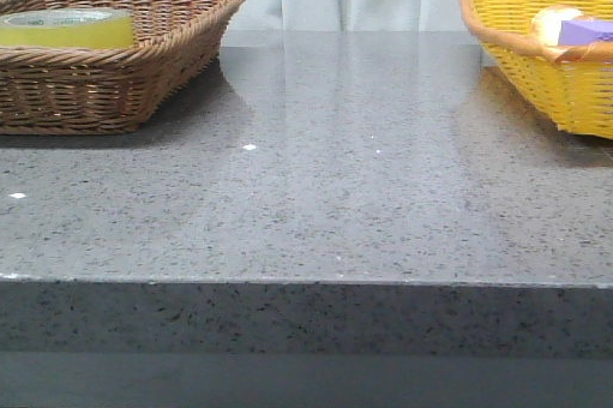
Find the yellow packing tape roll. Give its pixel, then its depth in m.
(54, 28), 0.525 m
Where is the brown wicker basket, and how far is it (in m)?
(14, 90), 0.381 m
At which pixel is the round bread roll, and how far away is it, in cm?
(546, 25), 58.6 cm
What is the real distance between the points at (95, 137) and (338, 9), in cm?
49.7
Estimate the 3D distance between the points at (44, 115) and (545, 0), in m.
0.533
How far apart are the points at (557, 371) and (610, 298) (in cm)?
6.1
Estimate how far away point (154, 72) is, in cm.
38.3
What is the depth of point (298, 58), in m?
0.849
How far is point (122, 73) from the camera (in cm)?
37.0
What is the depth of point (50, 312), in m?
0.259
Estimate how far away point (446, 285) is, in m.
0.251
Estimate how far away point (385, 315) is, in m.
0.256
